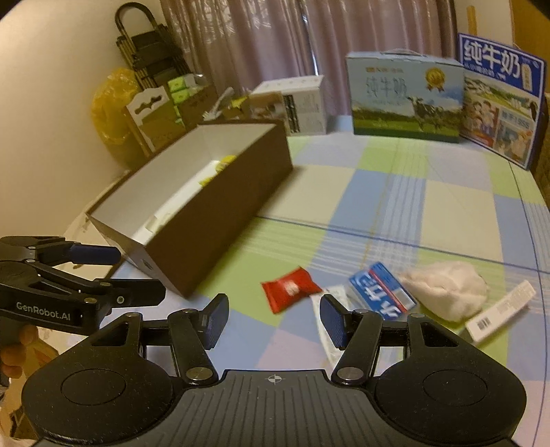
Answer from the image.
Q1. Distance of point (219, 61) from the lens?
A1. 1512 mm

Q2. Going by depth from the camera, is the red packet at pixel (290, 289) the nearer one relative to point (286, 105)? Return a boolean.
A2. true

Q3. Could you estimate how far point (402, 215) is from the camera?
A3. 382 mm

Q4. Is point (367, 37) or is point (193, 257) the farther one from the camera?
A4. point (367, 37)

